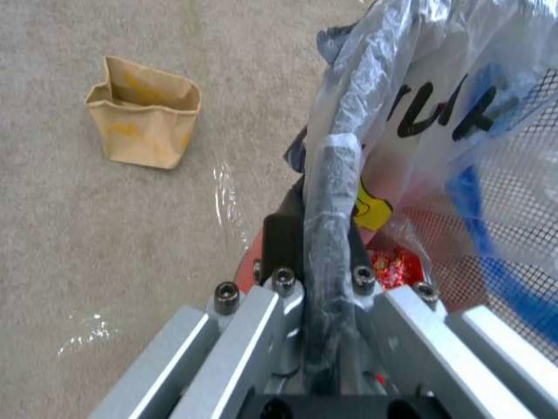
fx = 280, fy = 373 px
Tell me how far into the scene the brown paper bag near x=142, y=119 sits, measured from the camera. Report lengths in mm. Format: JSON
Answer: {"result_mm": 464}
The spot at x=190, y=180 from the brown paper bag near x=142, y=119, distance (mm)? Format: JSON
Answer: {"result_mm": 106}
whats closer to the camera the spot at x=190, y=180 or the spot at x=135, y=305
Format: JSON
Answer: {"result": "spot at x=135, y=305"}
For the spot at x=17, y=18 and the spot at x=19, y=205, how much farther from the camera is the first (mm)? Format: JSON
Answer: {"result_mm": 114}
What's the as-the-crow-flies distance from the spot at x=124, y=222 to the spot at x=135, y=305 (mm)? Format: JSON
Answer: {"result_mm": 103}
